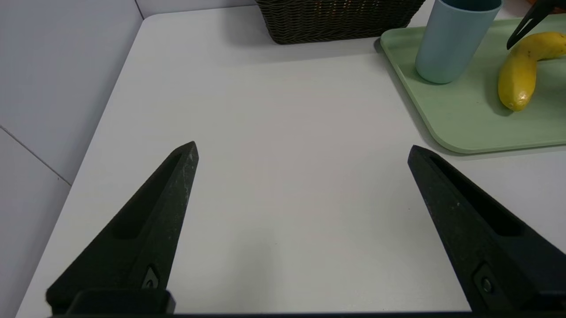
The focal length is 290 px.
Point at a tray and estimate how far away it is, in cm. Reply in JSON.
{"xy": [472, 125], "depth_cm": 35.0}
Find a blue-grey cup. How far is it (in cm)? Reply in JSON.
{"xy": [460, 19], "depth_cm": 32.5}
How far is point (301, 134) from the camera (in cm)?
35.8
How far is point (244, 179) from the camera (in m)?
0.321
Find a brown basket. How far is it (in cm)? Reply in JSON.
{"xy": [303, 21], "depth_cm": 44.5}
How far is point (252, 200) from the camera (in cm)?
30.4
